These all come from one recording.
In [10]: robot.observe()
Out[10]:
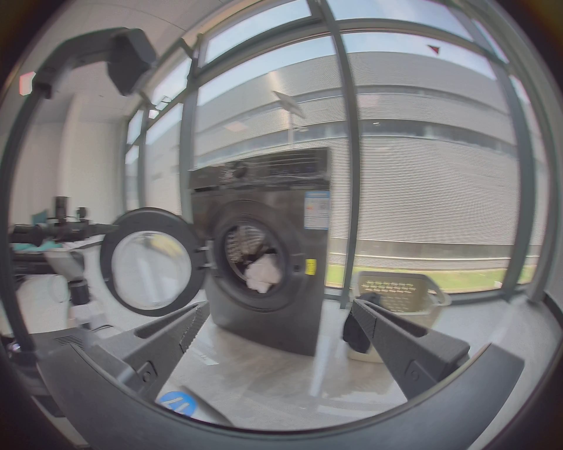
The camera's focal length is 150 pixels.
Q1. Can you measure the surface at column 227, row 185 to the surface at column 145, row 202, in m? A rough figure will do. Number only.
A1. 2.50

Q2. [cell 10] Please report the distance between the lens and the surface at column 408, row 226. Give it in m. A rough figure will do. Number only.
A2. 0.70

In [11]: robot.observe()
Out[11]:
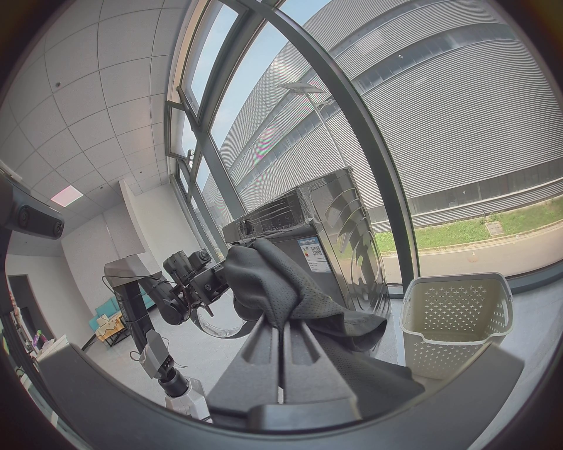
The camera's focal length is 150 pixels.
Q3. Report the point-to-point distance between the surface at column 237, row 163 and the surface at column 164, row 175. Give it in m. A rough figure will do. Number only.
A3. 3.65

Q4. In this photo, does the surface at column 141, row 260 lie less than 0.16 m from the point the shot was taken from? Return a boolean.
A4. False

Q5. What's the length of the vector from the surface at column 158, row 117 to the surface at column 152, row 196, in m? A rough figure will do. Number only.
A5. 2.78

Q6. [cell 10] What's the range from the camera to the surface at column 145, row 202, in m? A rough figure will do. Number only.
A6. 1.98

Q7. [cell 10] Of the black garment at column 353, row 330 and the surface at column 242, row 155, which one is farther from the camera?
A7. surface at column 242, row 155

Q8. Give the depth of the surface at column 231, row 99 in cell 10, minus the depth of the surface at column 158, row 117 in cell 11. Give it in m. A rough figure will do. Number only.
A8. -0.66

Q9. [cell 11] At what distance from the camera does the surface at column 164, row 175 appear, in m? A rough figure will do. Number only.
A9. 3.58

